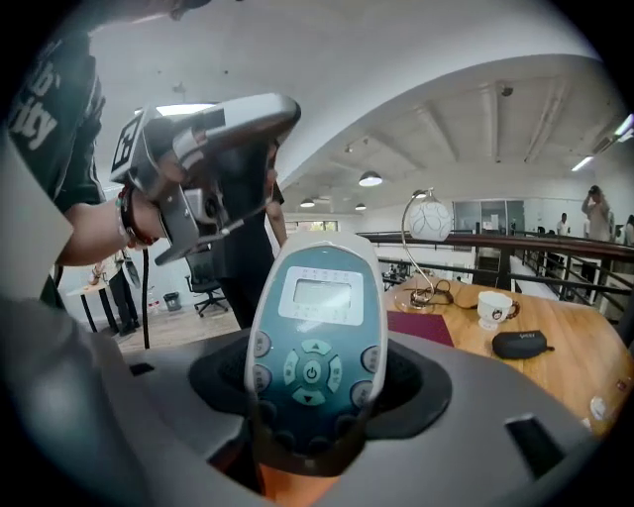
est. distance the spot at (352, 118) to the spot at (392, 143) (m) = 2.92
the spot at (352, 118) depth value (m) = 1.13
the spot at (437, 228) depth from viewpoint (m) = 0.34
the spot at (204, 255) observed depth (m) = 1.98
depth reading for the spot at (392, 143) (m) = 3.08
